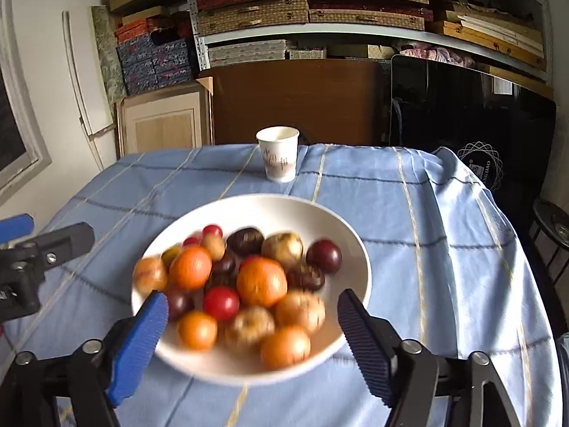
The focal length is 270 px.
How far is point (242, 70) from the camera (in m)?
1.134
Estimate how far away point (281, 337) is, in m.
0.190
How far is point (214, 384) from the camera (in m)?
0.208
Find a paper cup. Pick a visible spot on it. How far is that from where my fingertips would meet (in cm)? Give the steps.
Where the fingertips would meet: pixel (256, 296), depth ≈ 12.9 cm
Paper cup: pixel (277, 173), depth ≈ 45.7 cm
Ahead = object depth − fingertip depth = 45.7 − 12.9 = 32.8 cm
Right of the fingertips ≈ 3.9 cm
Down from the fingertips ≈ -12.4 cm
Straight-line distance = √(ahead² + right² + down²) = √(32.8² + 3.9² + (-12.4)²) = 35.3 cm
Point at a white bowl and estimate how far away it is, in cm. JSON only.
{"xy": [272, 214], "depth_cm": 36.0}
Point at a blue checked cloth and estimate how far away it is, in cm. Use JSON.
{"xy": [454, 282], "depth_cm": 22.8}
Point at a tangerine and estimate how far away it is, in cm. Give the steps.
Location: (262, 284)
Edges: (237, 278), (287, 285)
Size in the image = √((287 − 237)² + (285 − 278)²) = 50 px
Real size ≈ 4.6 cm
Depth = focal length × real size ÷ size in the image = 270 × 4.6 ÷ 50 = 24.8 cm
